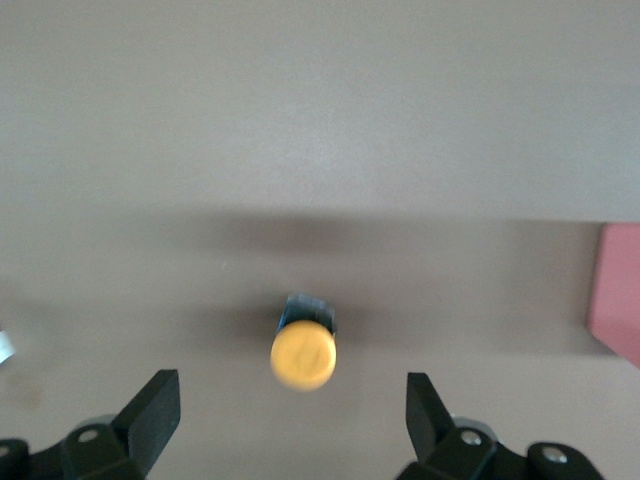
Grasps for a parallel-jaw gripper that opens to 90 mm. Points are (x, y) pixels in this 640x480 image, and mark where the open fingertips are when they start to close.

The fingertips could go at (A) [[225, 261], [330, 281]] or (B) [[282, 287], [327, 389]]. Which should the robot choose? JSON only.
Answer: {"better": "B", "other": "misses"}

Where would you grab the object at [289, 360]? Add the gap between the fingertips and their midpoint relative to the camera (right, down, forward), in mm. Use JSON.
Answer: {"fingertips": [[258, 338], [348, 339]], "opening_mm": 59, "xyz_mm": [-13, 64, 256]}

